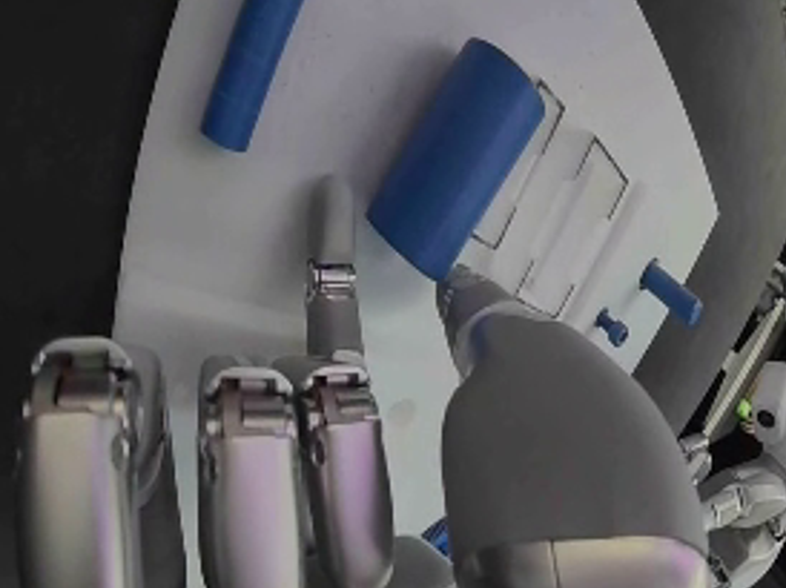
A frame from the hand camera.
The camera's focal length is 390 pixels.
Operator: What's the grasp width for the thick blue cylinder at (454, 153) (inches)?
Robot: 1.2 inches
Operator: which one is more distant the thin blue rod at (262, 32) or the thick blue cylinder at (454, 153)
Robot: Farther: the thick blue cylinder
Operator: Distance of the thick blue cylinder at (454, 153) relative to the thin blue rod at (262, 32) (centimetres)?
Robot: It comes to 6.1 centimetres.
